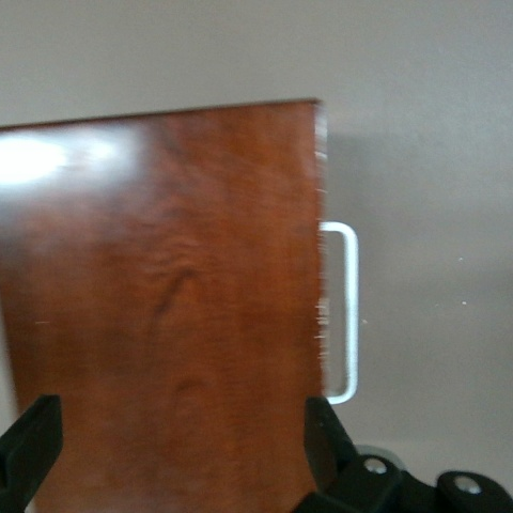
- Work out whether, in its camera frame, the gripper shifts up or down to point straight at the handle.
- up
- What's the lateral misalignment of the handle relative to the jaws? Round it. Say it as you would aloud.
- right: eighteen centimetres
